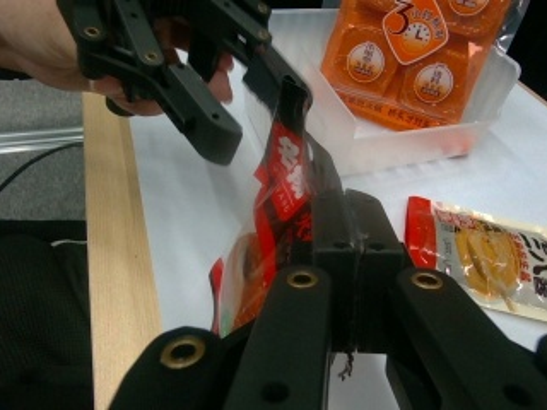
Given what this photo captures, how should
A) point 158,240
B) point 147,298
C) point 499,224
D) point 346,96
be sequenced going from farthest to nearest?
point 346,96 → point 499,224 → point 158,240 → point 147,298

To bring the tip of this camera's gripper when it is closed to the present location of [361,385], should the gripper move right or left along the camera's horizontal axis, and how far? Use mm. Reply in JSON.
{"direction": "right", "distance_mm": 34}

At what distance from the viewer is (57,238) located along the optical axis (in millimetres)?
347

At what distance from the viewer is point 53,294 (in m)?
0.280

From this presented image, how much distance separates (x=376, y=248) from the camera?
0.080 metres

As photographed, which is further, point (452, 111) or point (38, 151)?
point (38, 151)

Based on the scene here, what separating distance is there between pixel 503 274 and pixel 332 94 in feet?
0.623

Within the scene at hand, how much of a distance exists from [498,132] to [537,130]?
5.7 centimetres

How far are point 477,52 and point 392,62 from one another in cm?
7.9

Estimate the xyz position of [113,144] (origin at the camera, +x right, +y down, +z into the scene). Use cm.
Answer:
(-14.9, -5.7, 36.1)

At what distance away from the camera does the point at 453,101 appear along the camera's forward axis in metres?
0.348

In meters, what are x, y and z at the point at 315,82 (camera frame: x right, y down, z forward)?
(0.038, -0.109, 0.329)

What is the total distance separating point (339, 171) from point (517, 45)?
55.16 inches

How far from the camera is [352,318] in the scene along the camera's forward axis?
81mm

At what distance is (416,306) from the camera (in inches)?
2.48

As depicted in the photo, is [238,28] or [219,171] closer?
[238,28]

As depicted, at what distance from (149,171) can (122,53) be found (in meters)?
0.178

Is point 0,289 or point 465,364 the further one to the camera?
point 0,289

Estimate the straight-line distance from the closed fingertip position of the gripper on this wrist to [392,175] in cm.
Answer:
24.9

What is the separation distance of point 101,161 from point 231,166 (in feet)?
0.387

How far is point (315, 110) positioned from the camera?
1.046 ft

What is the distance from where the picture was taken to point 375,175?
337 mm

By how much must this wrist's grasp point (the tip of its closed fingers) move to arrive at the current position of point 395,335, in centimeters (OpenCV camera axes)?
(0.6, 2.0, -3.8)

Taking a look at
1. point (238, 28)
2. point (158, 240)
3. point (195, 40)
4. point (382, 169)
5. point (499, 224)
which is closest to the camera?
point (238, 28)

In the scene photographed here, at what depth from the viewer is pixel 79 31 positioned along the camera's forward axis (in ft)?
0.483

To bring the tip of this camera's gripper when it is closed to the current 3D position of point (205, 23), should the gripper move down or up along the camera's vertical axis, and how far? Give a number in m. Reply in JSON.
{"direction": "up", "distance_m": 0.098}

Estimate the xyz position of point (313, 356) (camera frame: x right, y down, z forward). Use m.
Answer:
(0.006, 0.022, 0.053)
